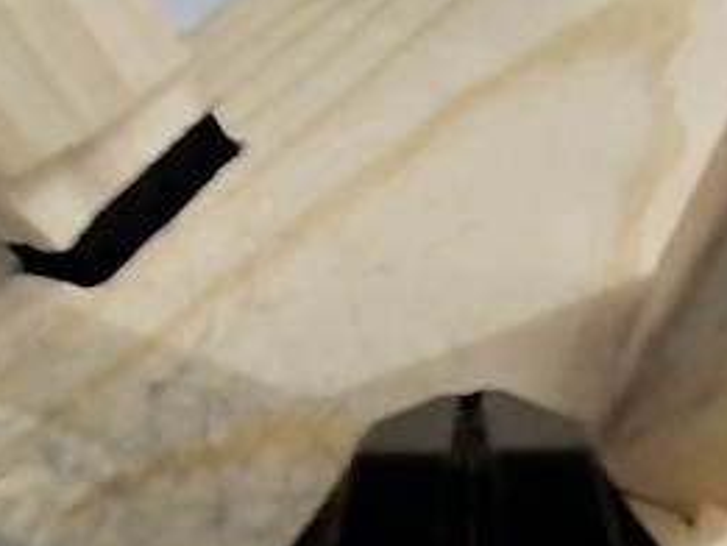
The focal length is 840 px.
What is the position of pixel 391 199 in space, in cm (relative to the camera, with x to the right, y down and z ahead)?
(0.4, -1.1, 13.3)

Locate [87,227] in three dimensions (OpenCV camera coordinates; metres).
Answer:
(-0.039, -0.006, 0.126)

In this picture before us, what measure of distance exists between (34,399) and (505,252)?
6.6cm

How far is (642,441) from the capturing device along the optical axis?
8.4 centimetres

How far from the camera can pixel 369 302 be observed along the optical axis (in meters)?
0.117

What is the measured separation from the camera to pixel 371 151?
5.56 inches

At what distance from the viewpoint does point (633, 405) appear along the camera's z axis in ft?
0.266

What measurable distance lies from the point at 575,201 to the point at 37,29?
2.99 inches

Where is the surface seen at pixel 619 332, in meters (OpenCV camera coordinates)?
(0.034, 0.008, 0.110)

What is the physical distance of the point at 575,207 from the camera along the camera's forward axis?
0.128m

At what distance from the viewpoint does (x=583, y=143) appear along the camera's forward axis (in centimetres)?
13.9

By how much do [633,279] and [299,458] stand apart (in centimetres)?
5.3

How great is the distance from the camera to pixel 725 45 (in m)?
0.156

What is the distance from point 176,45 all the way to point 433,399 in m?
0.067

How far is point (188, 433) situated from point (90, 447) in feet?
0.038

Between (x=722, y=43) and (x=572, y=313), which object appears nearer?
(x=572, y=313)

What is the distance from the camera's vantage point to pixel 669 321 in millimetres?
69

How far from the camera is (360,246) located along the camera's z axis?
12.5cm

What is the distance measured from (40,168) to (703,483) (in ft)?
0.304
